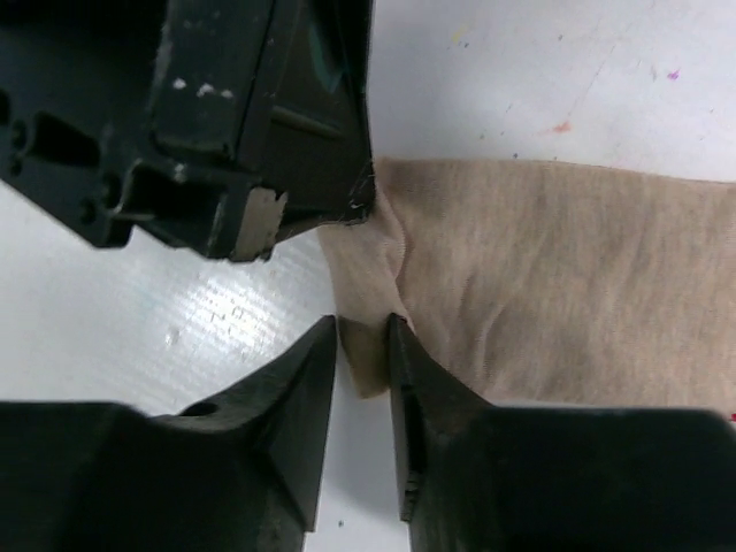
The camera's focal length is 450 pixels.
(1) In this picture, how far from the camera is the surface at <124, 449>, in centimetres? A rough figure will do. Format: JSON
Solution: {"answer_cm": 4}
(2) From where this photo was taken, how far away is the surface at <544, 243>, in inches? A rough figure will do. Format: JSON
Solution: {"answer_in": 6}
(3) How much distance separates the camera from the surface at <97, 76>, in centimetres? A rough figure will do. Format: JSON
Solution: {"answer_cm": 5}
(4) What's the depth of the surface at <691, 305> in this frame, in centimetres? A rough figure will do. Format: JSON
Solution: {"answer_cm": 15}
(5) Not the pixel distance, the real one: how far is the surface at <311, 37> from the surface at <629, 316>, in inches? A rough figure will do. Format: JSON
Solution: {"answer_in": 5}
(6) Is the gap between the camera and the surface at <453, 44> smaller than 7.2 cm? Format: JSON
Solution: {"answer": false}
